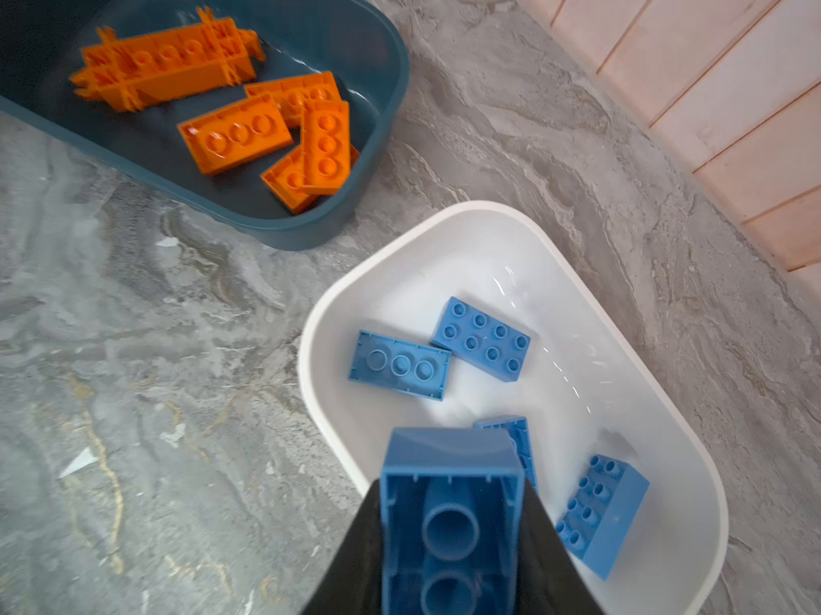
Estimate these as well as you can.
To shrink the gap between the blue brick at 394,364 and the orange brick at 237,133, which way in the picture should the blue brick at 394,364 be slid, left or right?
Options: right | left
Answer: left
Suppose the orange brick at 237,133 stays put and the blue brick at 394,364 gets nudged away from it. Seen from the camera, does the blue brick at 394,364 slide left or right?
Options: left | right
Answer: right
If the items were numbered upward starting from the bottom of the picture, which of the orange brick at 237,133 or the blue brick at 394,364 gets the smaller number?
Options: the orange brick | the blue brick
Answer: the blue brick
